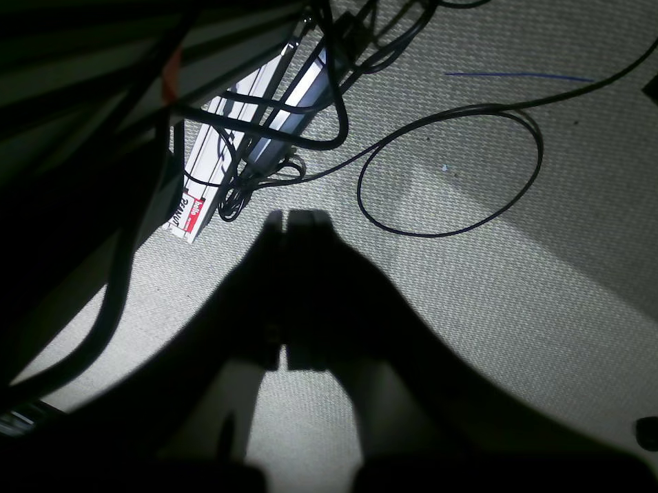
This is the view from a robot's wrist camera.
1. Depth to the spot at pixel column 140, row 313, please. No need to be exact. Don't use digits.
eighty-six centimetres
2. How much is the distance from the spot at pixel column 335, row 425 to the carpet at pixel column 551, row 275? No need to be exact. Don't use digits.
sixty-eight centimetres
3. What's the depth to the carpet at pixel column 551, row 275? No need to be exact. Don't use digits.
sixty-six centimetres
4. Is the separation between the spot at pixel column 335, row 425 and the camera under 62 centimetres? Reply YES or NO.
NO
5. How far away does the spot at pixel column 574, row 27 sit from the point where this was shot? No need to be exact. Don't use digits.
forty-four centimetres
